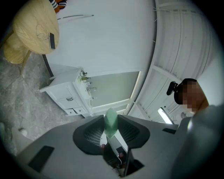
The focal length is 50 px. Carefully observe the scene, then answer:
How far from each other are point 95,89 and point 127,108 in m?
2.61

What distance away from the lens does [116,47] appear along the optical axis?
0.92m

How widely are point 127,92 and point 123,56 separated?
5.109 feet

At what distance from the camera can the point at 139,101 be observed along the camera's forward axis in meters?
2.40

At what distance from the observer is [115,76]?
151.2 cm

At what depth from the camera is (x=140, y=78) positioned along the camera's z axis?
5.752ft

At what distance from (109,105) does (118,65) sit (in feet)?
5.78

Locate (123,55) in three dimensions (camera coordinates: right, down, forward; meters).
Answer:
(0.269, -0.773, 1.070)

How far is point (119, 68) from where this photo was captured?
4.100ft

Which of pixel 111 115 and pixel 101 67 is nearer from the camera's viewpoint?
pixel 111 115

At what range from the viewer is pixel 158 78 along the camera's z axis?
1.32 meters

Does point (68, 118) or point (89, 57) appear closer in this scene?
point (89, 57)

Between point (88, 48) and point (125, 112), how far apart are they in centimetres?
367.9

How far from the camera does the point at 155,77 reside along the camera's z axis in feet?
4.69

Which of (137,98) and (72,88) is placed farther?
(137,98)

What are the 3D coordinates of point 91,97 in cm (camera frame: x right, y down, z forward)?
(-59.1, 23.2, 149.2)

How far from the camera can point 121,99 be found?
244.5 cm

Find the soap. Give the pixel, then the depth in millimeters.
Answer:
(111,120), 97 millimeters
